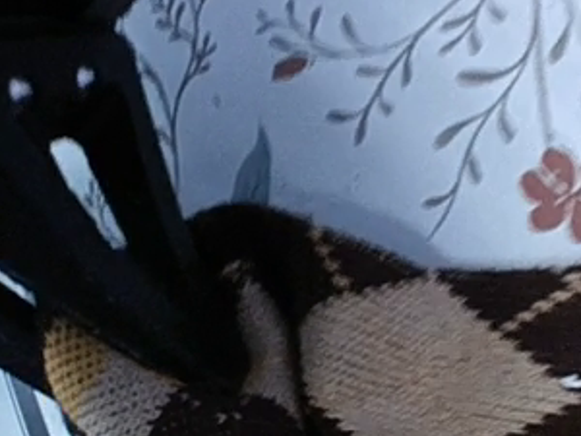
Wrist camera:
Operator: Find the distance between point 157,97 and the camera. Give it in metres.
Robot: approximately 0.188 m
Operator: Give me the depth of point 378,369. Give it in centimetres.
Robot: approximately 11.1 cm
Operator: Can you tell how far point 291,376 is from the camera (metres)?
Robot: approximately 0.116 m
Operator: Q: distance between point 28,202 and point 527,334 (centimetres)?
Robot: approximately 8.1 cm
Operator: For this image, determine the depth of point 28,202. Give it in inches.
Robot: approximately 3.6 in
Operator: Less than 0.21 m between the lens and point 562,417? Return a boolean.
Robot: true
